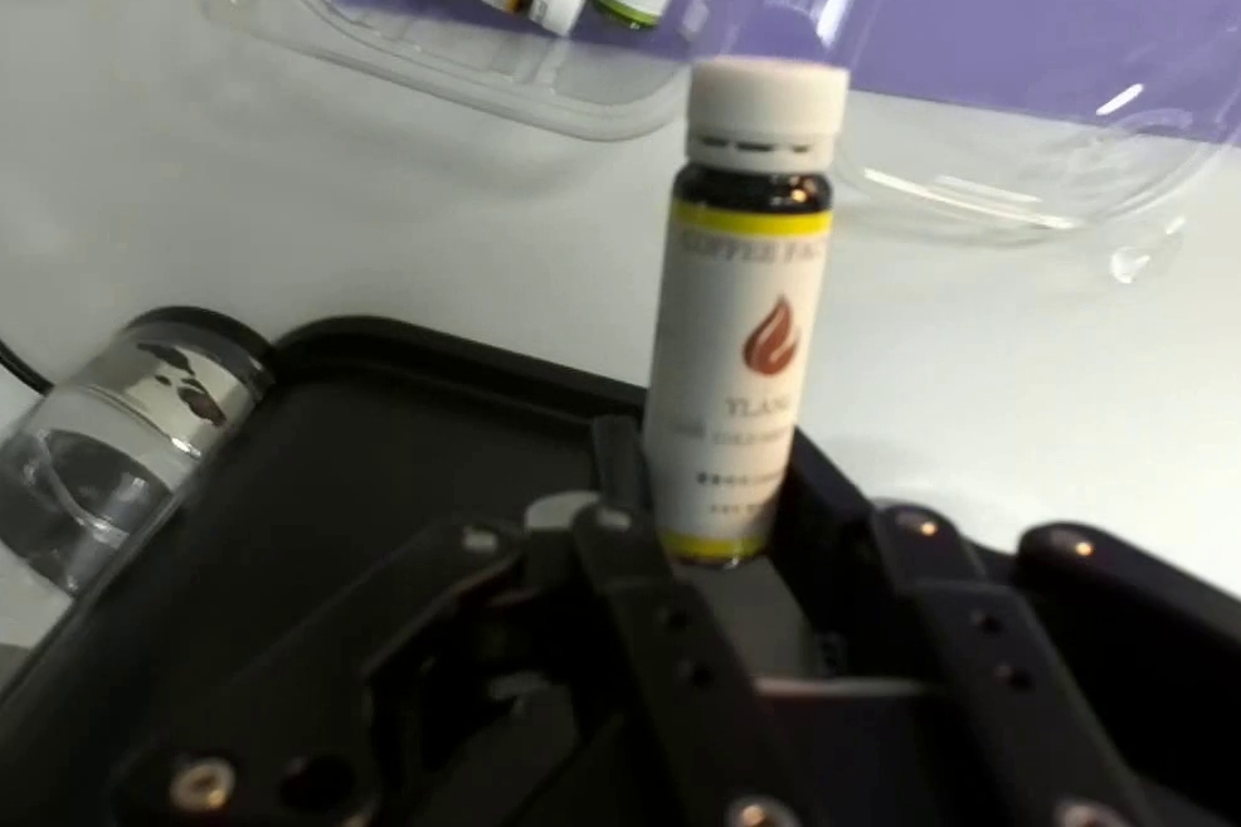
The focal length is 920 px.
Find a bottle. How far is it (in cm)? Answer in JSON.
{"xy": [748, 227], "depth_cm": 13.5}
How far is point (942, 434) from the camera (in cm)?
38.0
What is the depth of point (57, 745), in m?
0.262
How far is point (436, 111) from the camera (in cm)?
34.6
